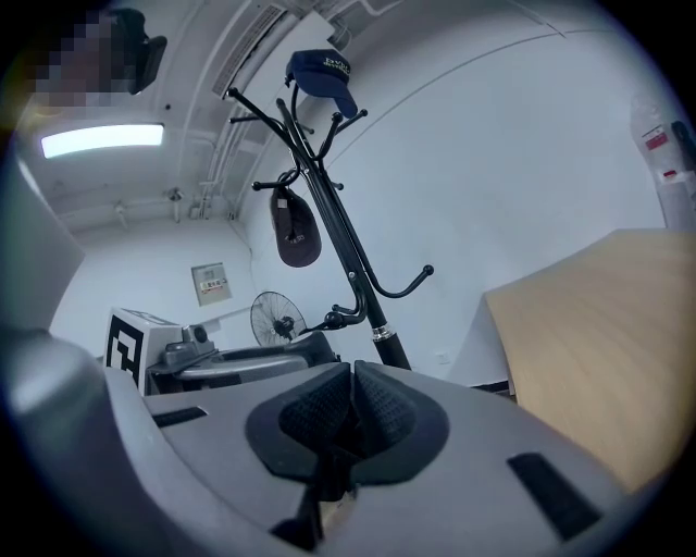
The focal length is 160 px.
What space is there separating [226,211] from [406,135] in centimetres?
284.2

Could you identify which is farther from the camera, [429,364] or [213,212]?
[213,212]

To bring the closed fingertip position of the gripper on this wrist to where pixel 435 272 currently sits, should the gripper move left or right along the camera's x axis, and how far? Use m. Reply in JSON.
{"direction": "right", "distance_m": 0.561}

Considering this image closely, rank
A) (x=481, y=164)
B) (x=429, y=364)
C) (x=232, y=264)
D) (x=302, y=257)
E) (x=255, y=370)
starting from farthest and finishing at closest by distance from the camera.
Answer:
(x=232, y=264), (x=429, y=364), (x=481, y=164), (x=302, y=257), (x=255, y=370)

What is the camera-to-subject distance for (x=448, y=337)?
103.0cm

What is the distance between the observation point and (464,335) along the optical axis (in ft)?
3.159

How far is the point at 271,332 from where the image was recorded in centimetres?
162.7

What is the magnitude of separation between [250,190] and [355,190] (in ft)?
6.496

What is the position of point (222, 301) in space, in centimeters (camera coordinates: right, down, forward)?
(-178.6, 31.6, 195.2)

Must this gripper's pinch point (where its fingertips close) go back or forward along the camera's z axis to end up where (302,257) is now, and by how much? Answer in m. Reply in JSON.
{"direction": "forward", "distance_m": 0.381}

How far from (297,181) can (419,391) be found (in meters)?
1.971

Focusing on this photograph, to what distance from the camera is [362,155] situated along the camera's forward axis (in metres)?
1.127

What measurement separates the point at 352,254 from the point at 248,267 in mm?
2651

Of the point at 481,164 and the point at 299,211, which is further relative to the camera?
the point at 481,164

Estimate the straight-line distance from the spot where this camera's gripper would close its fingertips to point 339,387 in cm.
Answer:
2.1

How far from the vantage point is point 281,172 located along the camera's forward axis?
168.9cm

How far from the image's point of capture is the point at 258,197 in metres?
2.084

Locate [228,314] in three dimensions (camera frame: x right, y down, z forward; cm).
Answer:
(-169.3, 49.7, 196.7)

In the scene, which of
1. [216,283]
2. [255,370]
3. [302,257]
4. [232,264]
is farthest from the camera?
[232,264]

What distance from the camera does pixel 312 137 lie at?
4.516ft

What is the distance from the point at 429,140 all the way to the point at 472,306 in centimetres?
112.3

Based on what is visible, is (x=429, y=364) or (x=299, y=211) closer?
(x=299, y=211)

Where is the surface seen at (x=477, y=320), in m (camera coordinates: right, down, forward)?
(0.825, 0.267, 0.900)

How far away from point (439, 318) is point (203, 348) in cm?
121.0

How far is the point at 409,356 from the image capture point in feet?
4.029

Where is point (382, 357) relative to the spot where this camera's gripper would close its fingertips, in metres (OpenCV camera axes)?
(0.070, 0.104, 0.203)

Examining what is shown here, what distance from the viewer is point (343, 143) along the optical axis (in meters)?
1.194
